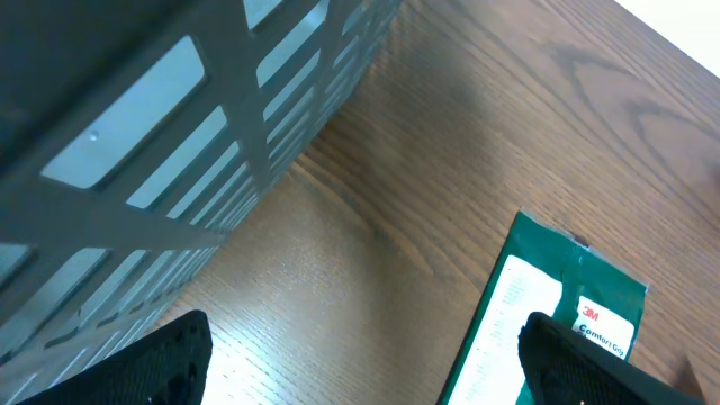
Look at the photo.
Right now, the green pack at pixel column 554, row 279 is 10.4 in from the gripper tips.
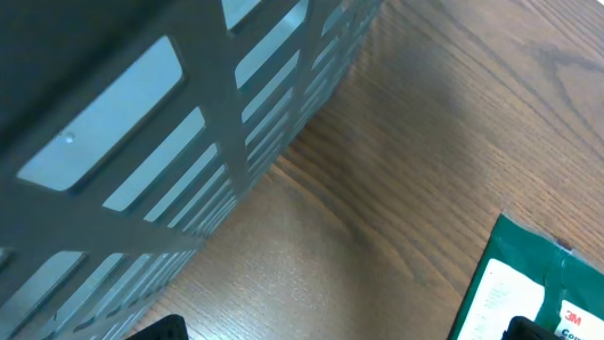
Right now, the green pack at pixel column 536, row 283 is 10.4 in from the gripper tips.
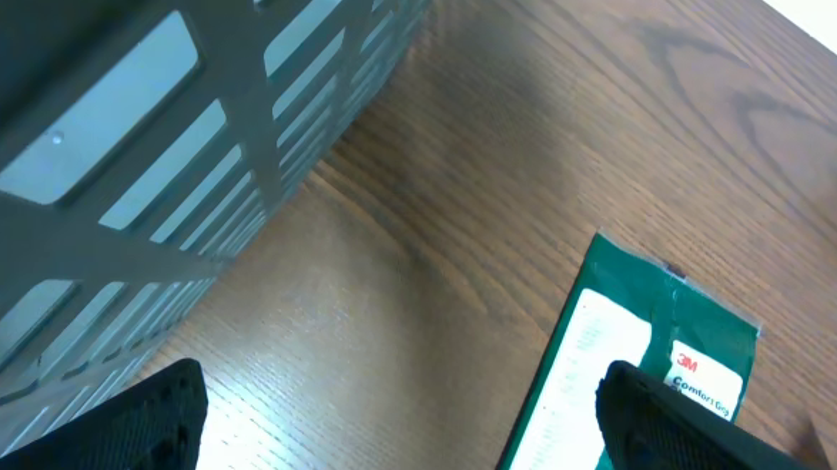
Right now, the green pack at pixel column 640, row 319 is 10.4 in from the gripper tips.
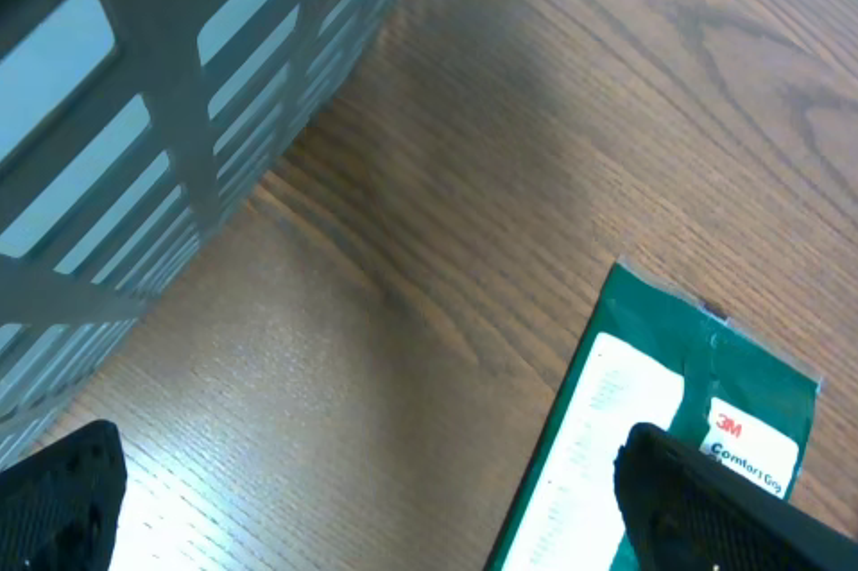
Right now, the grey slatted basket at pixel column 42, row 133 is 2.6 in from the gripper tips.
